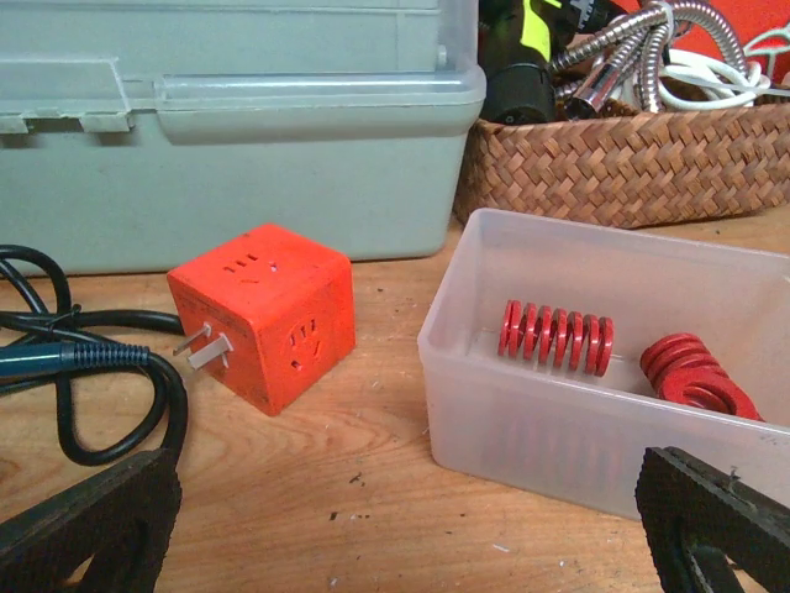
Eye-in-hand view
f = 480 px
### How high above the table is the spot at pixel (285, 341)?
Its height is 3.8 centimeters.

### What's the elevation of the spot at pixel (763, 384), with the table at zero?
Its height is 3.0 centimeters.

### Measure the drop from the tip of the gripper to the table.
The drop is 9.3 centimeters.

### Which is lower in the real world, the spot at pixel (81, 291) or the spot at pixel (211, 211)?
It's the spot at pixel (81, 291).

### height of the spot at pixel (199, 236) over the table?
It's 3.1 centimeters up.

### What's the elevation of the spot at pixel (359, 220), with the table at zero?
Its height is 3.7 centimeters.

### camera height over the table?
It's 17.8 centimeters up.

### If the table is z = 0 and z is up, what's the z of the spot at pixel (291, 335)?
It's 3.9 centimeters up.

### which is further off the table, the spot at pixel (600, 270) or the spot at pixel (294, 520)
It's the spot at pixel (600, 270).

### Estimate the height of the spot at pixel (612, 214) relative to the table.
It's 2.2 centimeters up.

